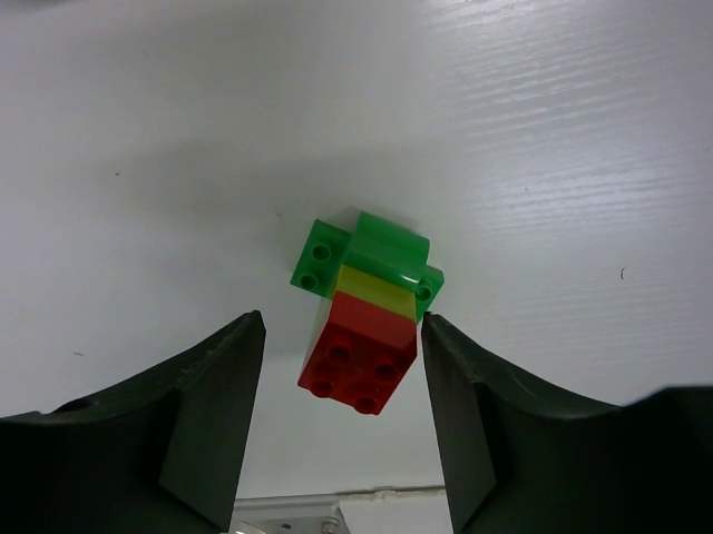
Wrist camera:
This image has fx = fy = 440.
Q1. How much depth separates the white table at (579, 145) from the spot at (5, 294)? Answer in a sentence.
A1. Seen from the camera, the spot at (5, 294) lies further off than the white table at (579, 145) by about 5.5 cm.

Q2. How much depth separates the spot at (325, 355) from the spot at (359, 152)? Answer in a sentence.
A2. Seen from the camera, the spot at (359, 152) lies further off than the spot at (325, 355) by about 3.4 cm.

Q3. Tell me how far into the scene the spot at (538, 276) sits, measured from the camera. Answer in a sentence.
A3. The range from the camera to the spot at (538, 276) is 19.9 cm.

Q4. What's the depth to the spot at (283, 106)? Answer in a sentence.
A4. The distance from the camera to the spot at (283, 106) is 17.0 cm.

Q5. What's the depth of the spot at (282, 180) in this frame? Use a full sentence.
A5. The camera's distance to the spot at (282, 180) comes out to 18.5 cm.

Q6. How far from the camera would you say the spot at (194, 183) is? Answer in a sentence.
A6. The spot at (194, 183) appears at a camera distance of 18.8 cm.

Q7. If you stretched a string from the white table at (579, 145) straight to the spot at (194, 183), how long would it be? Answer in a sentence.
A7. As the crow flies, the white table at (579, 145) to the spot at (194, 183) is 15.9 cm.

